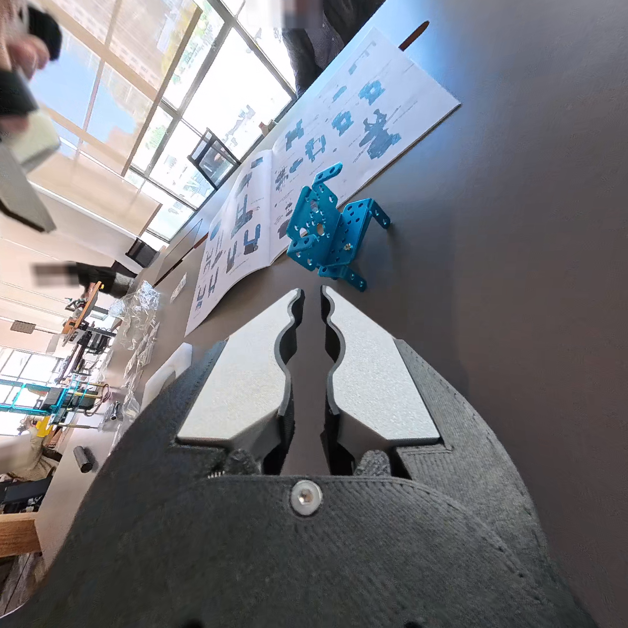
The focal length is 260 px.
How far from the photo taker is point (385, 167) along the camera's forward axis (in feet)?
0.72

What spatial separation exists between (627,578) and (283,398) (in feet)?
0.35

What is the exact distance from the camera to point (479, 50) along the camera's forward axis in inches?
7.60

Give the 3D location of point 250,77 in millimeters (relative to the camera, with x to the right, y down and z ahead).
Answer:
(-693, -2590, 2883)

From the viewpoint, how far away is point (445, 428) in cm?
6.6

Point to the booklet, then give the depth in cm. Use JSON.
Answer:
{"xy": [340, 129], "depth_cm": 30.3}

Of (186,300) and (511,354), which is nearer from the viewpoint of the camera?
(511,354)

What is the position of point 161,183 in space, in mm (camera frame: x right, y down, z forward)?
(-2365, -2025, 4084)

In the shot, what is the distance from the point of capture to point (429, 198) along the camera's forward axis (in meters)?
0.17

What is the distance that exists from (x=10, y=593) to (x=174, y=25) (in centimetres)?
869.1

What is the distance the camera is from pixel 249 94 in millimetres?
3033

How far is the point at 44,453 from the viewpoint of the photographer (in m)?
3.21

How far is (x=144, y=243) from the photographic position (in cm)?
312.0

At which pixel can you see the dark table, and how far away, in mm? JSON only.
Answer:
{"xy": [509, 237], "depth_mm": 128}

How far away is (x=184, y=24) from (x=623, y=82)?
152.37 inches

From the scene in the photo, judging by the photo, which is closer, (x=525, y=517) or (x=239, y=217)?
(x=525, y=517)

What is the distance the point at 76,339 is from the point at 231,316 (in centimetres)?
513.9

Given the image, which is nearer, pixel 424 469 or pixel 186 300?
pixel 424 469

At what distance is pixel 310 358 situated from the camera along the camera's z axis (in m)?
0.19
